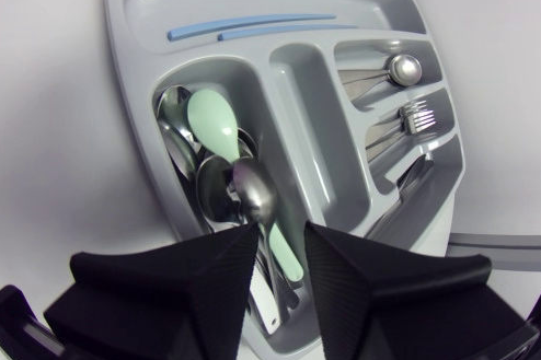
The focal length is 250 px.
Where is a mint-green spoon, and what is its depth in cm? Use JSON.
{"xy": [218, 120], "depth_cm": 13.0}
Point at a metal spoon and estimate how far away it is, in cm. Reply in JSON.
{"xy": [245, 192], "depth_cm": 13.2}
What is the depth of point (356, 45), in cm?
18.9
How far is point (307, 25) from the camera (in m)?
0.203
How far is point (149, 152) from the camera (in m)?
0.101
